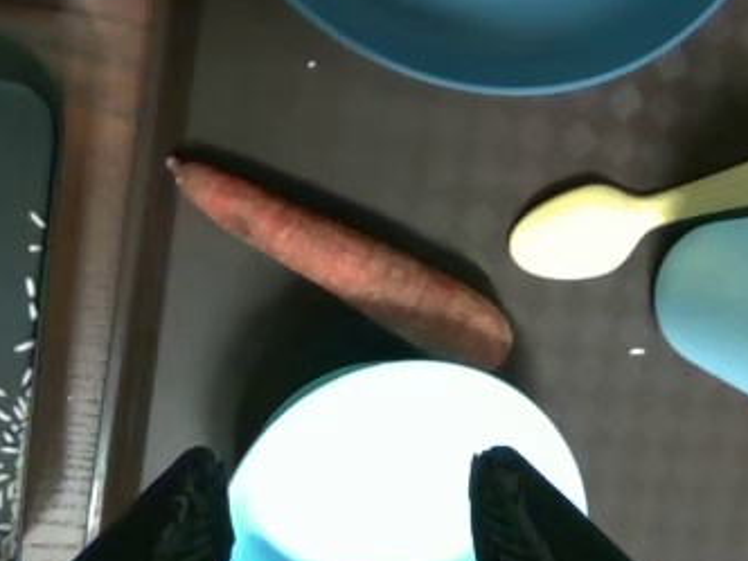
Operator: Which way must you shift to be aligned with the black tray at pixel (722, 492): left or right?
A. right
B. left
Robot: A
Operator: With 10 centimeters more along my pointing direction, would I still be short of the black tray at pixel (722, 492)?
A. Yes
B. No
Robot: A
